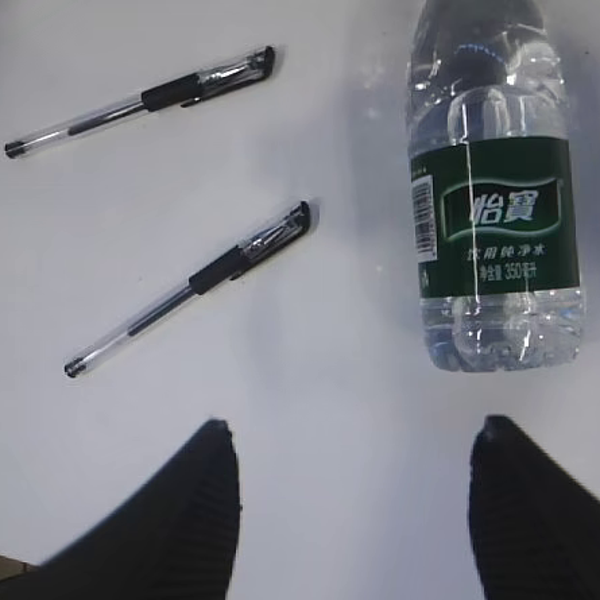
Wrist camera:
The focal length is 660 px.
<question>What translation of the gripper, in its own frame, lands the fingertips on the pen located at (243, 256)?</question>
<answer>0.046 m left / 0.036 m down / 0.189 m forward.</answer>
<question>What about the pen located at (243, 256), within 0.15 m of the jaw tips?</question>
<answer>No.</answer>
